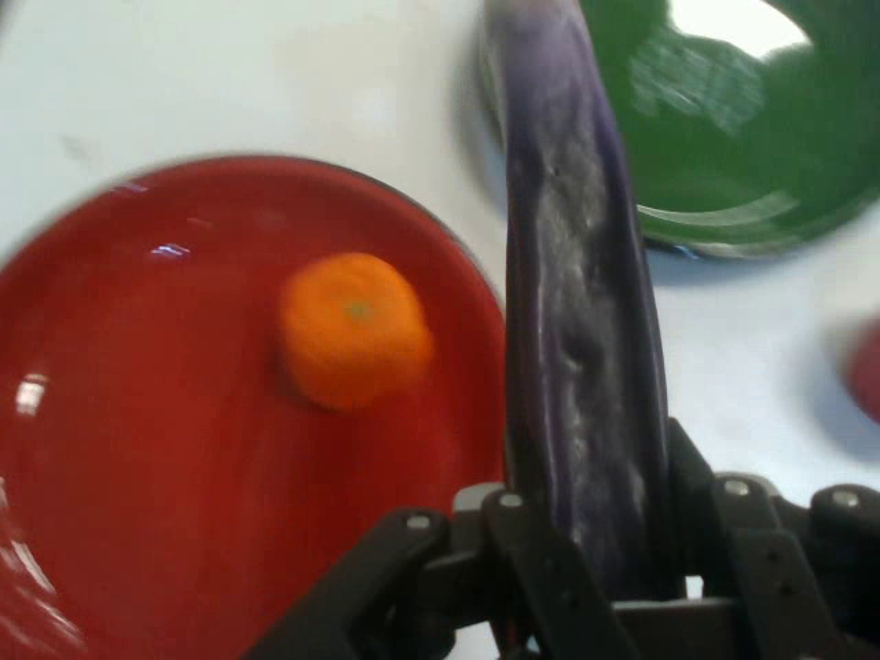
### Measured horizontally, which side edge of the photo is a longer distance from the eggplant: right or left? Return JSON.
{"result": "left"}

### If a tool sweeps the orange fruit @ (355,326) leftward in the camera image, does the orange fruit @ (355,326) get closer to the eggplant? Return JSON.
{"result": "no"}

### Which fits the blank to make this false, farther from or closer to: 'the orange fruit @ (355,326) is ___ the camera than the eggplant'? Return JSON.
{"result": "closer to"}

